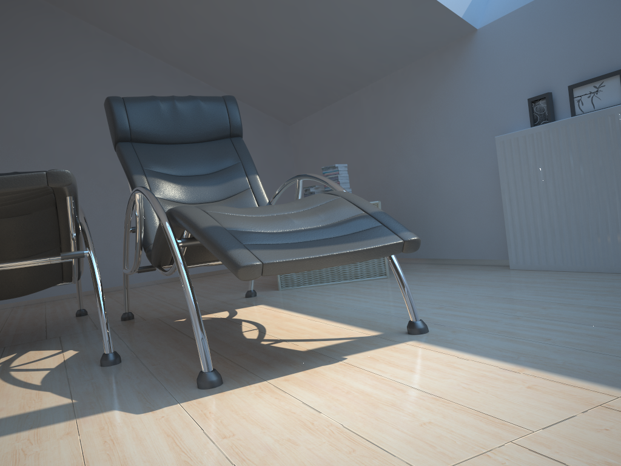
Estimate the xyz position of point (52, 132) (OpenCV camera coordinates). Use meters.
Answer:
(-2.35, -0.92, 4.91)

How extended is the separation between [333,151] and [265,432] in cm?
421

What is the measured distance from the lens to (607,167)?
102 inches

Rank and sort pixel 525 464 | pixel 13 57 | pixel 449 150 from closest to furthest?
pixel 525 464
pixel 449 150
pixel 13 57

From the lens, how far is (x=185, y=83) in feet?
17.9

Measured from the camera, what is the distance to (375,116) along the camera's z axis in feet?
14.7

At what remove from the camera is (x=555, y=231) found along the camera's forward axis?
9.54ft

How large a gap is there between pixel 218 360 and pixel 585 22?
2.45 meters

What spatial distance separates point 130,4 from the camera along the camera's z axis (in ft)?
14.7

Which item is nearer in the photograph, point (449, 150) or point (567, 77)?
point (567, 77)

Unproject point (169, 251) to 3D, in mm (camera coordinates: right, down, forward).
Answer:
(-591, 78, 2255)

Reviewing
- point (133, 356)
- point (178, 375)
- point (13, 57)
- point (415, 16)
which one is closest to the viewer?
point (178, 375)

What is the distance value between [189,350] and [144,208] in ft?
2.72

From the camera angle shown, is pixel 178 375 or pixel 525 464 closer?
pixel 525 464

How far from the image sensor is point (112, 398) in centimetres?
156

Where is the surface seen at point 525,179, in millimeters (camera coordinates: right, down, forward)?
(1215, -300, 3039)

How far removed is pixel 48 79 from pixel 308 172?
103 inches

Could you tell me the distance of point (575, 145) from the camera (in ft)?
8.98

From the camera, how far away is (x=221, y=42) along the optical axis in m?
4.61

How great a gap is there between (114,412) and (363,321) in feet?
3.56

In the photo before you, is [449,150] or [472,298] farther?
[449,150]

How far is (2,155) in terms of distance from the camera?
472 cm

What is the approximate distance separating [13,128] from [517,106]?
4.18 m
